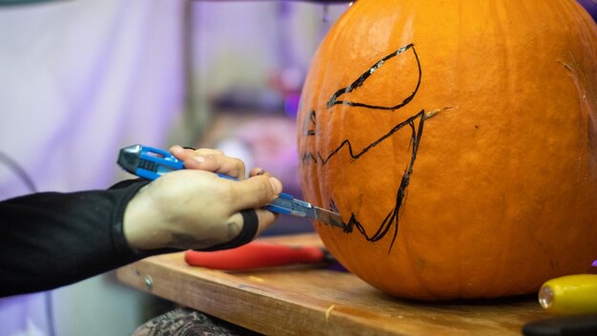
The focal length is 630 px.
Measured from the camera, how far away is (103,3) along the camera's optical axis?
147 centimetres

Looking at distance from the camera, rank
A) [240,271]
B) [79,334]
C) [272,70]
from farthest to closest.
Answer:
1. [272,70]
2. [79,334]
3. [240,271]

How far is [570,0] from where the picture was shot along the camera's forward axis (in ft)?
2.56

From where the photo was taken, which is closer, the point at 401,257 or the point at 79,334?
the point at 401,257

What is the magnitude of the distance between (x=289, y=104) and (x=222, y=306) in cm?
102

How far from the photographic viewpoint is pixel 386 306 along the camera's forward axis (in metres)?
0.71

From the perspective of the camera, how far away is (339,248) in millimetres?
785

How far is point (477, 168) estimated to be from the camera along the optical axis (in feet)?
2.21

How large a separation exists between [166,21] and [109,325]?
0.75 m

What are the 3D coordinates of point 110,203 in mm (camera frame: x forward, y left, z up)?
(580, 173, -33)

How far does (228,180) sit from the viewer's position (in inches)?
23.5

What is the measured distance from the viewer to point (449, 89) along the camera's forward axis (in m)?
0.68

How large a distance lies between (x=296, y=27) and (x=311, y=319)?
122 centimetres

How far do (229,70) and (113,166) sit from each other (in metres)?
0.39

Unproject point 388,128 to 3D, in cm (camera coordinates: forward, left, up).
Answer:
(70, -10, 4)

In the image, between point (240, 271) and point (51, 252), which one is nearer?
point (51, 252)

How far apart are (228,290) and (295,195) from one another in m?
0.91

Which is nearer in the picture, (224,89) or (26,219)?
(26,219)

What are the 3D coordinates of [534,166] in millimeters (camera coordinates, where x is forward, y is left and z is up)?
(675, -253, 2)

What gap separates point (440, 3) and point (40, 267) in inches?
20.0

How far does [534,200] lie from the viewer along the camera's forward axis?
2.22 ft

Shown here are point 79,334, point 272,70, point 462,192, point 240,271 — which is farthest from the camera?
point 272,70

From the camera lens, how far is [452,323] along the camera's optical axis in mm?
630
